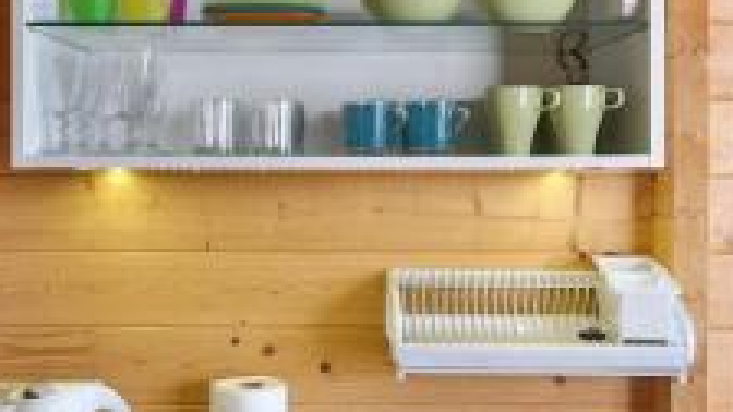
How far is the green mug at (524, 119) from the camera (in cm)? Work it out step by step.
Endpoints: (522, 84), (522, 156)
Real span ~ 11.2 cm
Span in the image = 156 - 84 = 72 px
Focal length ~ 1060 px
Depth = focal length * real span / span in the image = 1060 * 11.2 / 72 = 164.9 cm
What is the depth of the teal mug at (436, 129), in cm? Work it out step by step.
Endpoints: (403, 115), (470, 115)
Real span ~ 10.7 cm
Span in the image = 470 - 403 = 67 px
Depth = focal length * real span / span in the image = 1060 * 10.7 / 67 = 169.3 cm
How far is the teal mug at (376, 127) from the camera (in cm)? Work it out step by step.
Endpoints: (341, 123), (404, 123)
Real span ~ 10.2 cm
Span in the image = 404 - 341 = 63 px
Depth = focal length * real span / span in the image = 1060 * 10.2 / 63 = 171.6 cm
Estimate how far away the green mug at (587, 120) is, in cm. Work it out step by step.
Endpoints: (549, 105), (624, 105)
Real span ~ 11.6 cm
Span in the image = 624 - 549 = 75 px
Depth = focal length * real span / span in the image = 1060 * 11.6 / 75 = 163.9 cm
